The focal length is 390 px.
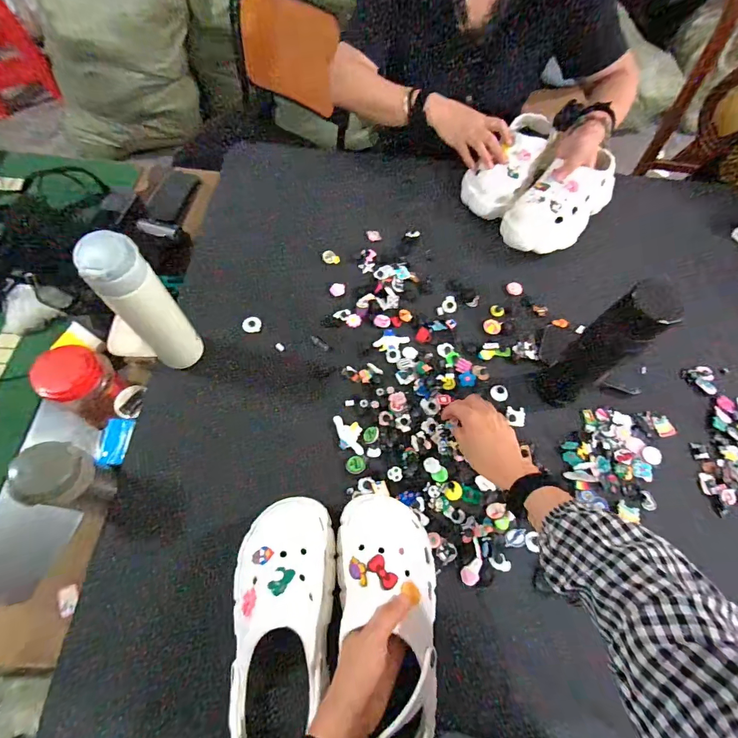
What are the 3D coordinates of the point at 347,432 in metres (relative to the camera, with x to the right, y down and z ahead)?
(-0.031, 0.092, 0.575)

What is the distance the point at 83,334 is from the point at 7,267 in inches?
11.52

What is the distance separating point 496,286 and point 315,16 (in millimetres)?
1094

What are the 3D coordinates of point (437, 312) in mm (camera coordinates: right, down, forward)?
(119, -98, 684)

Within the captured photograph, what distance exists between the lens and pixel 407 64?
81.5cm

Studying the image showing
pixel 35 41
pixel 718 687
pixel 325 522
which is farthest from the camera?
pixel 35 41

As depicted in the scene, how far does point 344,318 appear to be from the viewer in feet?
2.168

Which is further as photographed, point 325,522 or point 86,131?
point 86,131

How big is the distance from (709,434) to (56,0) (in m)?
2.207

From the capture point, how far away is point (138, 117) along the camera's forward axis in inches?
65.31

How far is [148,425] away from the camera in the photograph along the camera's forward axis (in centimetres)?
57.8

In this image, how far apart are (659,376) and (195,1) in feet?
6.473

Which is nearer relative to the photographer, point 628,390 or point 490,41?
point 628,390

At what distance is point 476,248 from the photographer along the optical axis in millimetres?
746

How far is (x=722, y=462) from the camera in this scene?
0.580 metres

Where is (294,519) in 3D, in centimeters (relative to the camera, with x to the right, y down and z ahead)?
(-8.4, 17.1, 44.9)

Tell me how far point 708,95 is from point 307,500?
1636mm

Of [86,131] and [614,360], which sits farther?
[86,131]

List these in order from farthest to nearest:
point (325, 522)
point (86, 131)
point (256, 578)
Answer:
point (86, 131) → point (325, 522) → point (256, 578)

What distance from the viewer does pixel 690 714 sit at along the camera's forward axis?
237 mm

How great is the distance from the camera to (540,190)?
0.701 m

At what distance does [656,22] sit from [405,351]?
250.7 centimetres

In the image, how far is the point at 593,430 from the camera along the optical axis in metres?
0.599
